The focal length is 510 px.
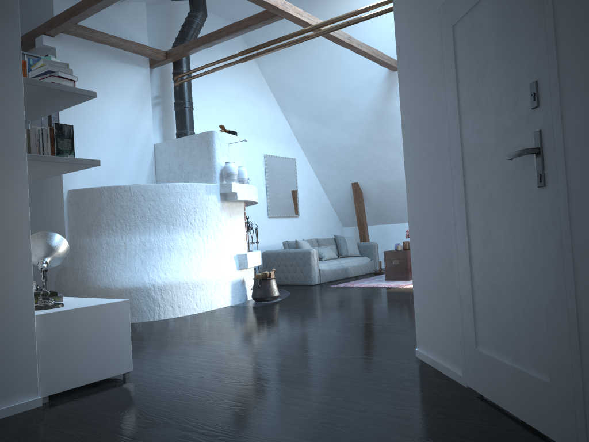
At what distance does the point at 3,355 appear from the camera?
2718mm

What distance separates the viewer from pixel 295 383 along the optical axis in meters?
2.97

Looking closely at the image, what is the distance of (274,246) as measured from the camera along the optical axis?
9753 millimetres

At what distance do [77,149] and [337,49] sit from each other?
4.65 metres

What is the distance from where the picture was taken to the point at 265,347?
399cm

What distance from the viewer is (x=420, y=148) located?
124 inches

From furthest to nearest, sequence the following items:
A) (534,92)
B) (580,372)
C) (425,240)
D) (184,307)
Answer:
(184,307) > (425,240) > (534,92) > (580,372)

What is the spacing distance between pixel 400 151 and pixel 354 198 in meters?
1.57

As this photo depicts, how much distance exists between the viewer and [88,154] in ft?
21.5

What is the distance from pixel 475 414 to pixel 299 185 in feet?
27.6

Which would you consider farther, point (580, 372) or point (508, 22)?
point (508, 22)

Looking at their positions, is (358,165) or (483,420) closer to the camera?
(483,420)

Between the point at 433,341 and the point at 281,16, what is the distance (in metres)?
4.50

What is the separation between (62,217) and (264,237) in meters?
3.99

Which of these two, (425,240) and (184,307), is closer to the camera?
(425,240)

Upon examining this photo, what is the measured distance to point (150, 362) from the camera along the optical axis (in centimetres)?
372

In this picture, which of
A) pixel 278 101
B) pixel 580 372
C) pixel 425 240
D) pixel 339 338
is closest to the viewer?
pixel 580 372

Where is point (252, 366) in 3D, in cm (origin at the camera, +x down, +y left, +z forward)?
(98, 28, 341)

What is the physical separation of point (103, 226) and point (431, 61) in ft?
15.0

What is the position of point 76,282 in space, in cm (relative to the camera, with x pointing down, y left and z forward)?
(72, 258, 603)

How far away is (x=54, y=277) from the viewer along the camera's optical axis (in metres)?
6.42

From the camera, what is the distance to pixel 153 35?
25.5 ft

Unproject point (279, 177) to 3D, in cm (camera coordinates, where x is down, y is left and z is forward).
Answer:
(-85, 29, 997)
